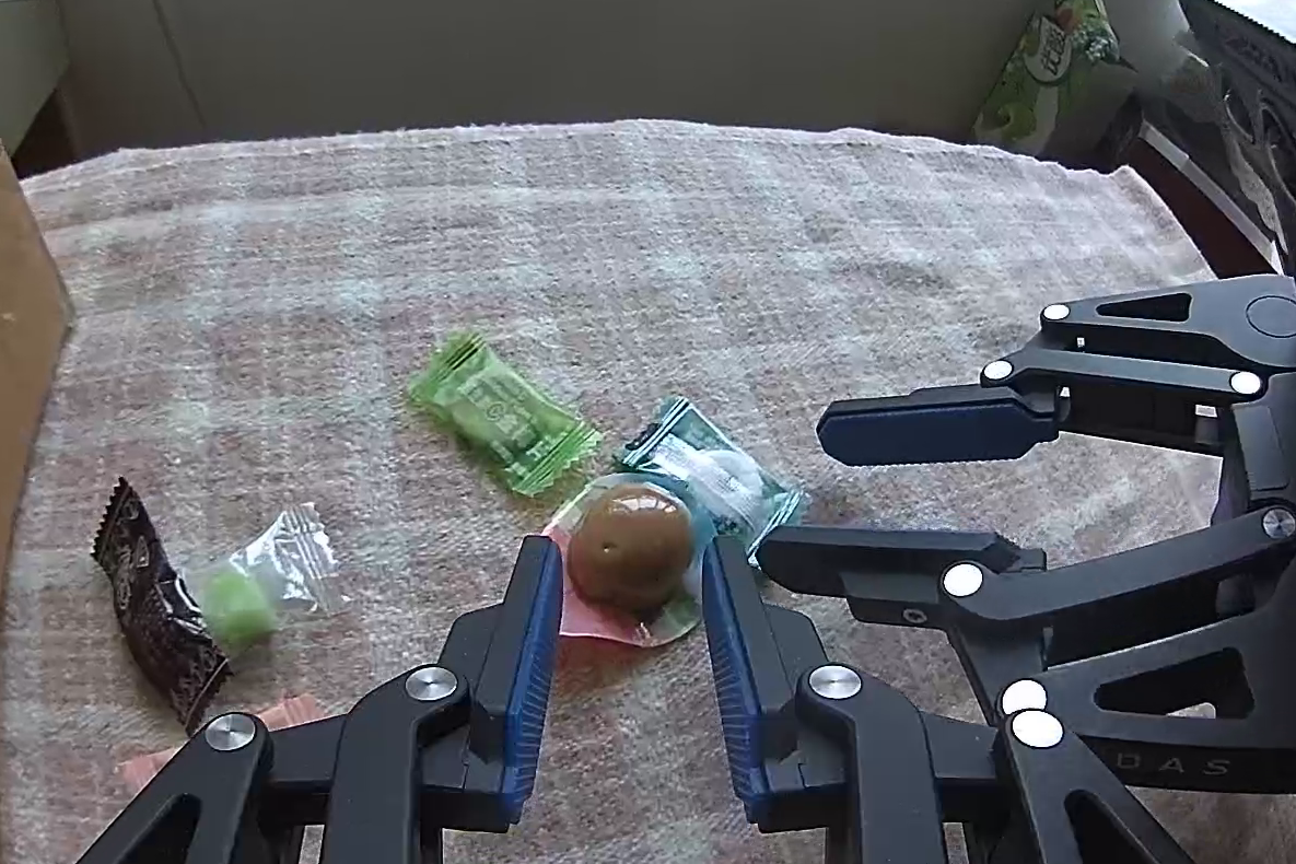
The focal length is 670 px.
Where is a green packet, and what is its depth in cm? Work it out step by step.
Position in the image: (466, 388)
Endpoints: (473, 448), (530, 381)
Apparent span = √((530 - 473)² + (448 - 381)²) = 88 px
Physical span ≈ 2.2 cm
Distance from the camera = focal length · physical span / apparent span = 670 · 2.2 / 88 = 16.8 cm
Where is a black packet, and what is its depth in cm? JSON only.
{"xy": [162, 625], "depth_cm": 10.1}
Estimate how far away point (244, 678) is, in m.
0.114
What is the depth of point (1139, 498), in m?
0.196
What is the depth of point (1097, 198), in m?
0.336
